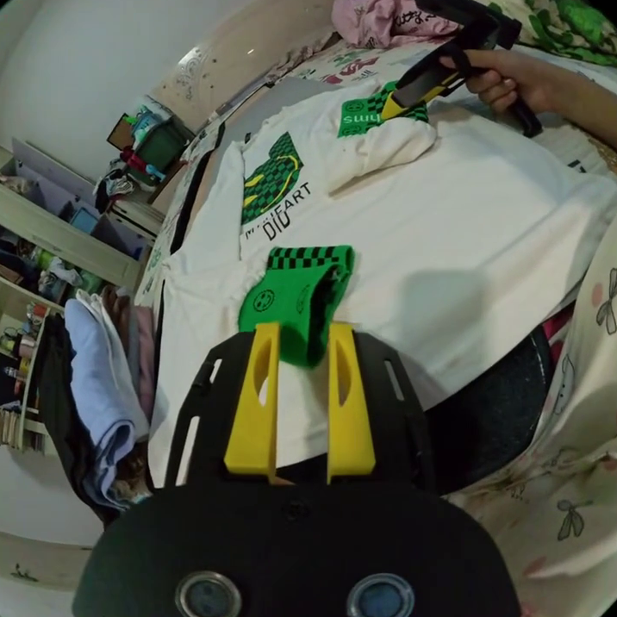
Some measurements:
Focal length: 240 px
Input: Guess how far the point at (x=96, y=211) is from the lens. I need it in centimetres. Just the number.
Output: 273.8
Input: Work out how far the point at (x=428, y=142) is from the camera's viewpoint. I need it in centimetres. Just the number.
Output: 29.9
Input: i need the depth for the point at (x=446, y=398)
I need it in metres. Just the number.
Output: 0.197
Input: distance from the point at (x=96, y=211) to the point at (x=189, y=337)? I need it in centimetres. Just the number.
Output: 411.4
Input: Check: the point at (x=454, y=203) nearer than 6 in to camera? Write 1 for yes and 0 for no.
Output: 0
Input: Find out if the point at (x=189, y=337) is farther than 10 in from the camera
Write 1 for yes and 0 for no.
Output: 1
